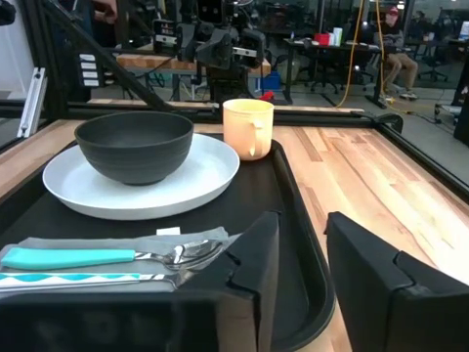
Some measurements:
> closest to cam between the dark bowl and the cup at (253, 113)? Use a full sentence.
Of the two, the dark bowl and the cup at (253, 113), the one nearest the camera is the dark bowl.
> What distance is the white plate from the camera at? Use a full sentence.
The range from the camera to the white plate is 39.9 cm.
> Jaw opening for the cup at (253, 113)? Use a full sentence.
The cup at (253, 113) is roughly 7.9 cm across.
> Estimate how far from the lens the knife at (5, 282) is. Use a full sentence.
Along the camera's viewing axis, the knife at (5, 282) is 26.2 cm out.
